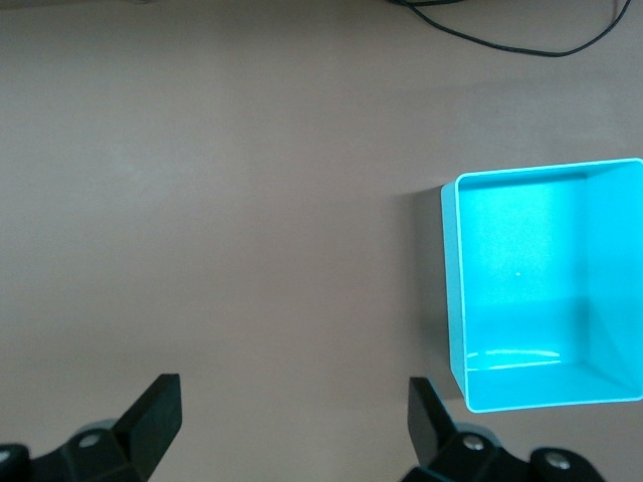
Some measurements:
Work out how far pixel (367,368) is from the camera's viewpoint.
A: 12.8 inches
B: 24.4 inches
B

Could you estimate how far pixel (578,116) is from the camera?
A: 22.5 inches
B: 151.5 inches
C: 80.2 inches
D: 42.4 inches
A

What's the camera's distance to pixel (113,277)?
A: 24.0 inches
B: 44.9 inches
A

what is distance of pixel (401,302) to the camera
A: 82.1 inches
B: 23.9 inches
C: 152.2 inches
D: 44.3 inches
B

